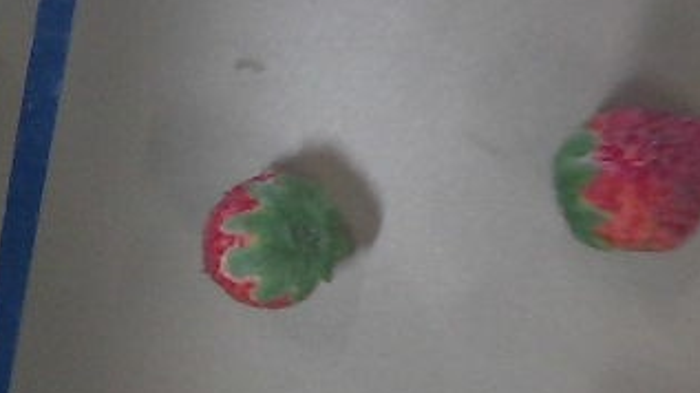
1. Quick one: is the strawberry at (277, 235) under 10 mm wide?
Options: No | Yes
No
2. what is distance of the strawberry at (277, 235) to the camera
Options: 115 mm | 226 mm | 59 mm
226 mm
